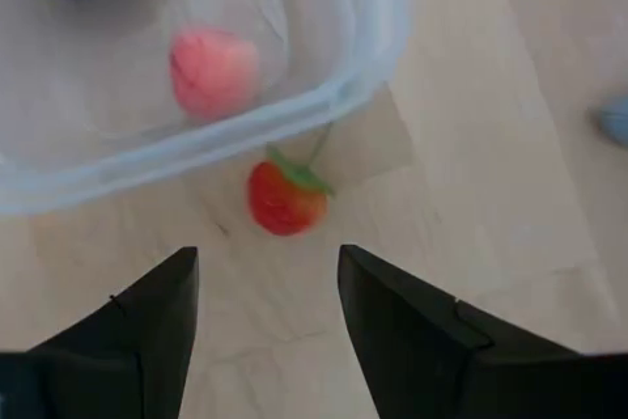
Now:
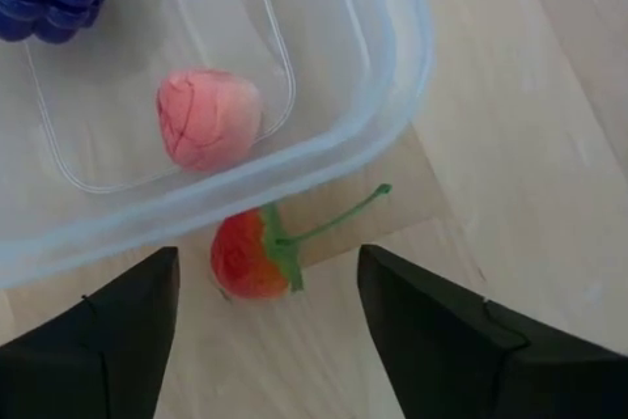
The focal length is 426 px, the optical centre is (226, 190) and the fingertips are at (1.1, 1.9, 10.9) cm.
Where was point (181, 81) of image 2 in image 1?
[192, 40]
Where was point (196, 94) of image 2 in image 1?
[206, 51]
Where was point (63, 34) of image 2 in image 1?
out of view
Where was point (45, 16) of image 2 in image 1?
out of view
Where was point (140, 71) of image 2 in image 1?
[151, 26]
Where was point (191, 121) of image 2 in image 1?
[201, 74]
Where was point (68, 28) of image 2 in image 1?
out of view
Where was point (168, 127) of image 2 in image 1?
[180, 79]
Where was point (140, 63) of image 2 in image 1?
[152, 19]
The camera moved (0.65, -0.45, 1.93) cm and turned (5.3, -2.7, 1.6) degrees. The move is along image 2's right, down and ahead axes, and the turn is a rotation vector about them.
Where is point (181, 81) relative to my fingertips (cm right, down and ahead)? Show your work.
Match in image 1: (192, 40)
Lens distortion: small
Corrected for the turn = (192, 40) rotated by (-5.3, 2.7, -1.6) degrees = (209, 84)
Disparity in x = 209 - 181 = 28 px
Pixels from centre = 209 - 226 = -17 px
Depth = (focal length · move right - pixels from centre · move ahead) / disparity = (426 · 0.65 - (-17) · 1.93) / 28 = (276.9 - (-32.81)) / 28 = 309.71 / 28 = 11.1 cm
Right of the camera = (x - centre x) · depth / focal length = (181 - 226) · 11.1 / 426 = -1.2 cm
Down from the camera = (y - centre y) · depth / focal length = (81 - 190) · 11.1 / 426 = -2.8 cm
Offset = (right, down, depth) - fingertips = (-1.2, -2.8, 11.1) - (1.1, 1.9, 10.9) = (-2.3, -4.7, 0.2) cm
Between the fingers? no
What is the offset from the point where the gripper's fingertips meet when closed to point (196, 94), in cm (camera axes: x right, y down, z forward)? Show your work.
Match in image 1: (206, 51)
Lens distortion: small
Corrected for the turn = (206, 51) rotated by (-5.3, 2.7, -1.6) degrees = (223, 94)
Disparity in x = 223 - 196 = 27 px
Pixels from centre = 223 - 226 = -3 px
Depth = (focal length · move right - pixels from centre · move ahead) / disparity = (426 · 0.65 - (-3) · 1.93) / 27 = (276.9 - (-5.79)) / 27 = 282.69 / 27 = 10.5 cm
Right of the camera = (x - centre x) · depth / focal length = (196 - 226) · 10.5 / 426 = -0.7 cm
Down from the camera = (y - centre y) · depth / focal length = (94 - 190) · 10.5 / 426 = -2.4 cm
Offset = (right, down, depth) - fingertips = (-0.7, -2.4, 10.5) - (1.1, 1.9, 10.9) = (-1.8, -4.3, -0.4) cm
Between the fingers? no
